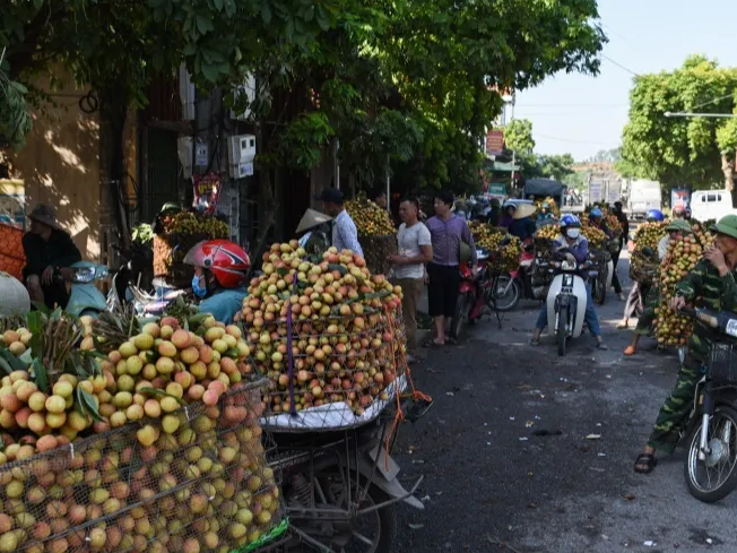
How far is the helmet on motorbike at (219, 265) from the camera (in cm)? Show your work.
Edges: (192, 247), (244, 283)
Real span ≈ 34.6 cm
Span in the image = √((244 − 192)² + (283 − 247)²) = 63 px
Focal length ≈ 980 px
Distance from the camera = focal length × real span / span in the image = 980 × 34.6 / 63 = 538.2 cm
